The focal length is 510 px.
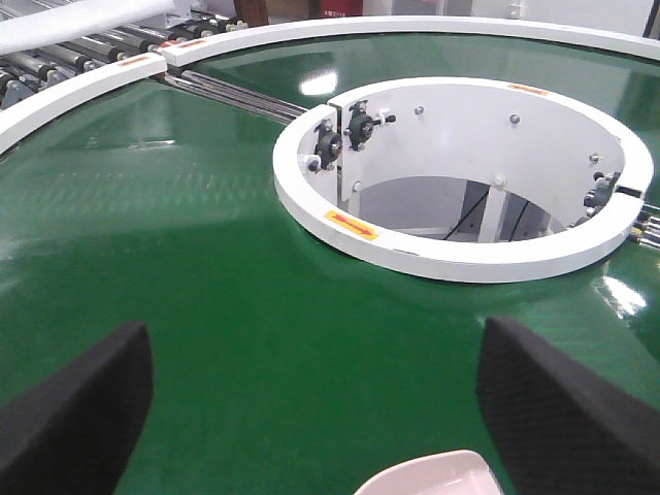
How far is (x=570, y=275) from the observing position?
0.631m

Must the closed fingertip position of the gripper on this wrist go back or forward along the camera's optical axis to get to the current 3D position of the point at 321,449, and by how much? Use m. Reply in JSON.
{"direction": "forward", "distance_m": 0.336}

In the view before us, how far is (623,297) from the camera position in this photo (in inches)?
23.69

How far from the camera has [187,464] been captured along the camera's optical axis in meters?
0.447

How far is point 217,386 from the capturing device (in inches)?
20.18

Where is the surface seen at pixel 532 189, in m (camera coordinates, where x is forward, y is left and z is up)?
(1.073, -0.457, 0.075)

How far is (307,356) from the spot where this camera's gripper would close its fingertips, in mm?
434

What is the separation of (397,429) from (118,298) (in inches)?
14.13

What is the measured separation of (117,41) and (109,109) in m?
0.584

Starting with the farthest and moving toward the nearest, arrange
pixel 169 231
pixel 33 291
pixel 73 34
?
1. pixel 73 34
2. pixel 169 231
3. pixel 33 291

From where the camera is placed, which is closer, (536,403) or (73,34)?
(536,403)

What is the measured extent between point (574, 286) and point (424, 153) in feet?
1.925

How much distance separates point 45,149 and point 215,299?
0.550 m

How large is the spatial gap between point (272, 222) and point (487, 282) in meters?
0.305

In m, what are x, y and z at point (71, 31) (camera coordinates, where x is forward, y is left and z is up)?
(1.540, 0.729, 0.580)

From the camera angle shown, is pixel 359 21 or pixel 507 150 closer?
pixel 507 150

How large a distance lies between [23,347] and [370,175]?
2.546 ft

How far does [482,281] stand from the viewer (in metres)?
0.616

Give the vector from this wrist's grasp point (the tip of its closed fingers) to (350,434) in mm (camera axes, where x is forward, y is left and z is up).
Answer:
(347, -32, -162)

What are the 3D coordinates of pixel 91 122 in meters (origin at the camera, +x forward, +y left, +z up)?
(1.042, 0.454, 0.209)

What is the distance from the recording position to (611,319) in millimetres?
573

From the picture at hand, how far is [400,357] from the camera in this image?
537 mm

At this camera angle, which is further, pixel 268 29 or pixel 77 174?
pixel 268 29

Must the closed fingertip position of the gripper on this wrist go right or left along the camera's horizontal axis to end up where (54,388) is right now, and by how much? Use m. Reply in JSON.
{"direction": "left", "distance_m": 0.046}

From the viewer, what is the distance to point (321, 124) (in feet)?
3.106

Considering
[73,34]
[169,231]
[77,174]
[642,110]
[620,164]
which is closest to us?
[169,231]

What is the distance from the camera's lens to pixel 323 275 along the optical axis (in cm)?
64.1
